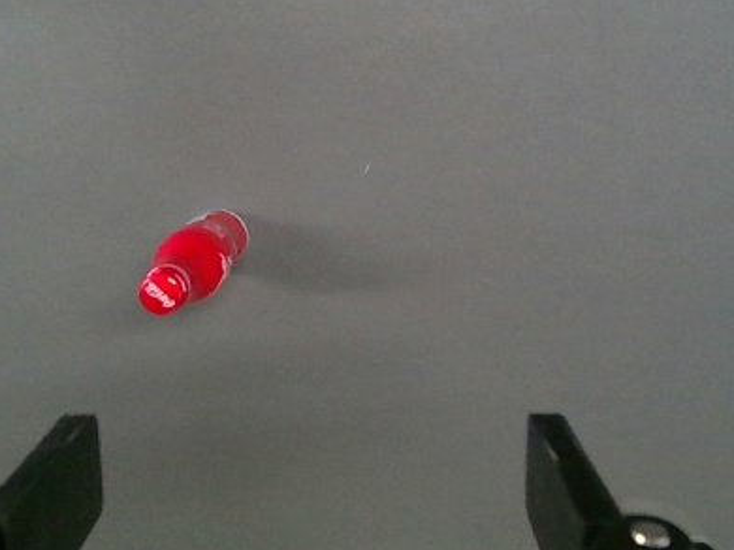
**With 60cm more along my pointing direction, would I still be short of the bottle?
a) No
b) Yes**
a)

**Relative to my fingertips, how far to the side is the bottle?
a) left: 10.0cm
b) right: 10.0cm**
a)

